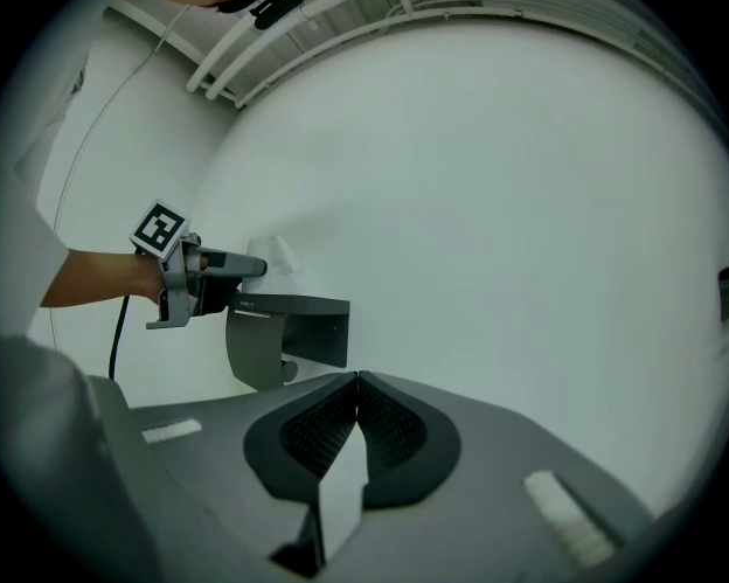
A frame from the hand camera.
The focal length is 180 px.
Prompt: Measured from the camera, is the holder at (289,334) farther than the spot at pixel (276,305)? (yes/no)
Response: Yes

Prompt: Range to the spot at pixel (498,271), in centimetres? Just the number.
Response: 21.9

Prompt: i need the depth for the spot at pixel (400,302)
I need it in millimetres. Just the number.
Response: 268

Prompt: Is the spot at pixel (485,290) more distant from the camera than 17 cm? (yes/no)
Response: Yes

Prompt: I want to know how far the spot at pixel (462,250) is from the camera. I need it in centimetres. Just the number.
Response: 24.1

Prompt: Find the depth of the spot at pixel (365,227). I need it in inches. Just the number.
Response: 11.7

